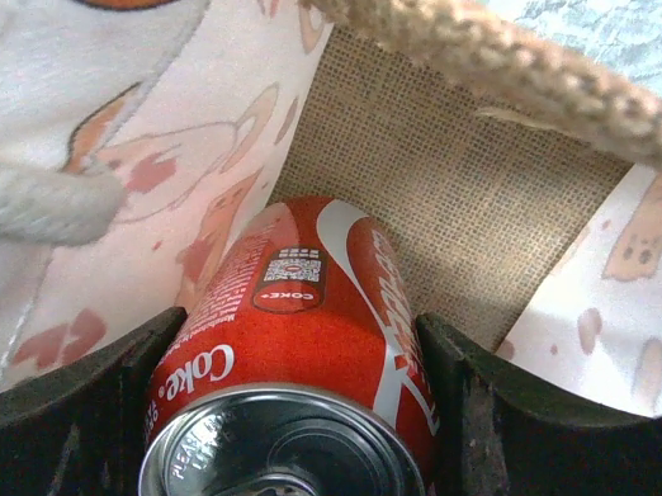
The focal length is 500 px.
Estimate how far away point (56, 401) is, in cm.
7.9
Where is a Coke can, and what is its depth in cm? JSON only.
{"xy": [292, 429], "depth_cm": 9.4}
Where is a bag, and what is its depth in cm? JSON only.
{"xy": [460, 178], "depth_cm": 18.8}
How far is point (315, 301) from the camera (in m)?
0.111
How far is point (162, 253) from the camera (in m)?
0.116
